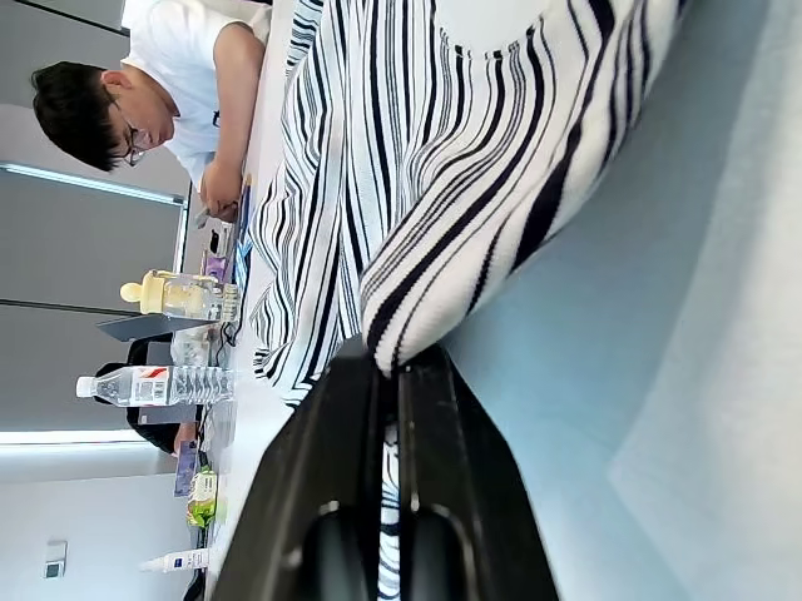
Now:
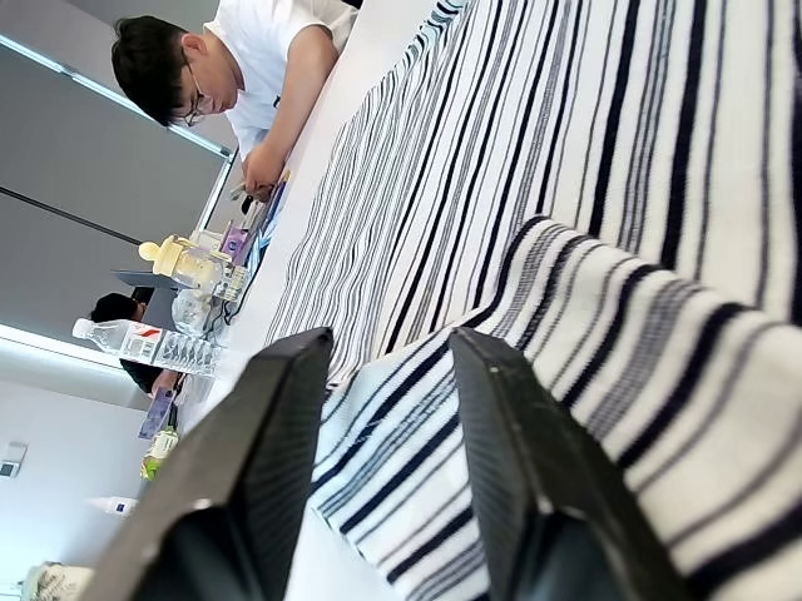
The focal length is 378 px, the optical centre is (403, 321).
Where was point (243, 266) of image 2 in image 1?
[231, 283]
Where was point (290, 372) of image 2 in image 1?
on the gripper
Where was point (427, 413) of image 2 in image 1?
moved
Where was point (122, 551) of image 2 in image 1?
on the gripper
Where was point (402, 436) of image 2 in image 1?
moved
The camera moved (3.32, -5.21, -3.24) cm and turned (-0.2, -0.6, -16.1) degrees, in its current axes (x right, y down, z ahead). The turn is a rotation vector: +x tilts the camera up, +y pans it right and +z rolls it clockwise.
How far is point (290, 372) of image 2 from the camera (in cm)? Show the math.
In image 1: it moves with the camera, so can't triangulate
Estimated depth ≈ 7.2 cm
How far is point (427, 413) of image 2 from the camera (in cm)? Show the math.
In image 1: it moved, so can't triangulate
Estimated depth ≈ 12.7 cm
